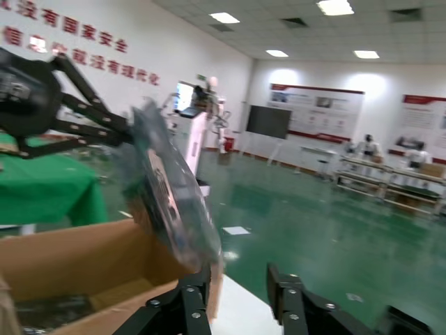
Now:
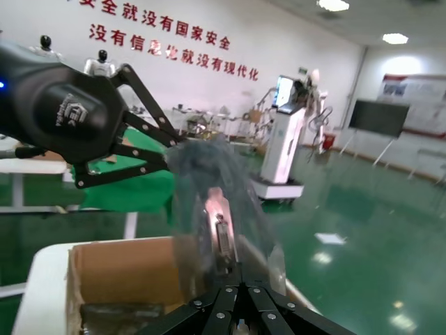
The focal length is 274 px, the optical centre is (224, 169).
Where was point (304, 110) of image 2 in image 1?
[205, 114]
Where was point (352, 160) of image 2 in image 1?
[250, 160]
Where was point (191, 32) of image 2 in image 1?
[82, 30]
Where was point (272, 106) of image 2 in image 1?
[174, 111]
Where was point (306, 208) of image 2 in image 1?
[214, 205]
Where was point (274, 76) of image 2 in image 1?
[174, 82]
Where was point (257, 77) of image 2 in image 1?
[157, 82]
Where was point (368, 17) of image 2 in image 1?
[255, 33]
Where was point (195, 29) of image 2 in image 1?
[87, 28]
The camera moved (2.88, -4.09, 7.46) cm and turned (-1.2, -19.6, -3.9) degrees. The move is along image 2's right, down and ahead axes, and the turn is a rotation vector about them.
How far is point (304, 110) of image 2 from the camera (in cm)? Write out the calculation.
Match in image 1: (205, 114)
Lens distortion: small
Without the rotation = (205, 114) rotated by (1.2, 19.6, 3.9) degrees = (305, 108)
Shift in y = 108 - 110 = -2 px, too small to triangulate
Estimated depth ≈ 311.5 cm
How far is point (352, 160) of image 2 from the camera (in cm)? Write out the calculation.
Match in image 1: (250, 160)
Lens distortion: small
Without the rotation = (250, 160) rotated by (1.2, 19.6, 3.9) degrees = (353, 158)
Shift in y = 158 - 160 = -2 px, too small to triangulate
Estimated depth ≈ 751.3 cm
